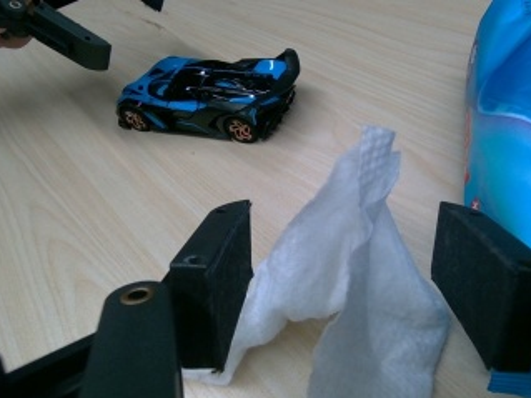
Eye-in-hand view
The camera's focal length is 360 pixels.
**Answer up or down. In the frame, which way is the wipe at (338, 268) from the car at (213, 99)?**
down

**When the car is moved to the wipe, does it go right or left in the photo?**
right

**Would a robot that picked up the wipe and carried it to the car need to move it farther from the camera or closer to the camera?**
farther

